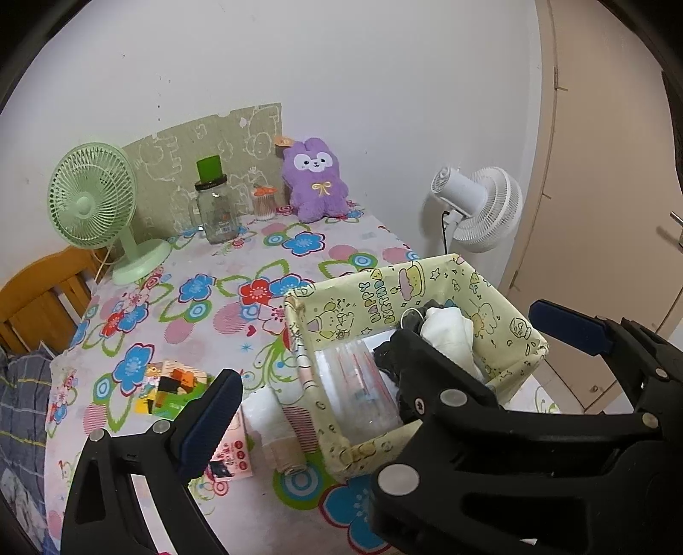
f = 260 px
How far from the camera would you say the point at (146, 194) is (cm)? It's 48.5 cm away.
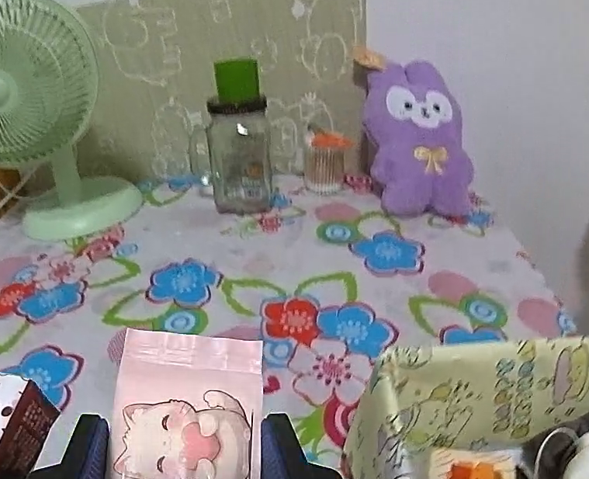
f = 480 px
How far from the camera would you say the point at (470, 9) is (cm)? It's 61.0 cm away.
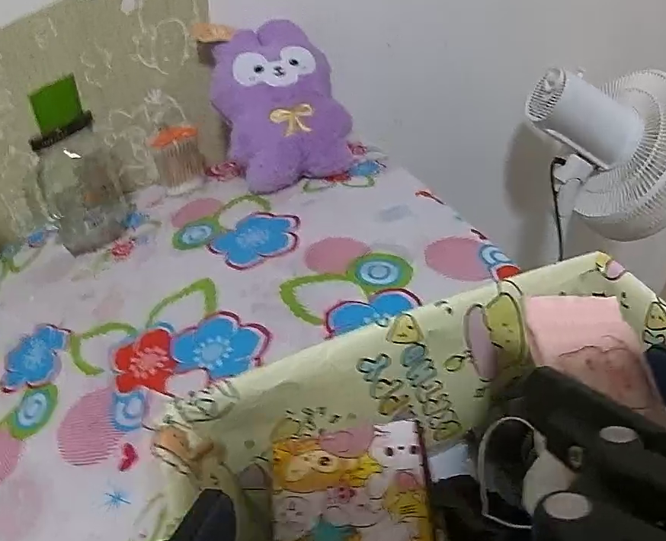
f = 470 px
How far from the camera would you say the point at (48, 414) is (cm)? It's 27.8 cm away.
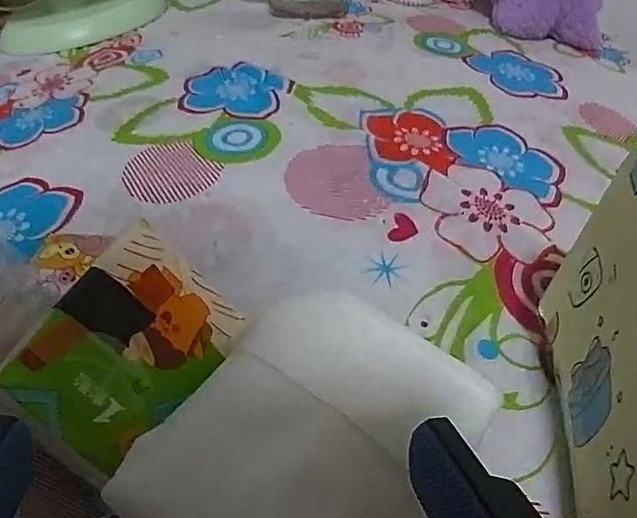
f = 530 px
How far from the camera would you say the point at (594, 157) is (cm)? It's 29.7 cm away.
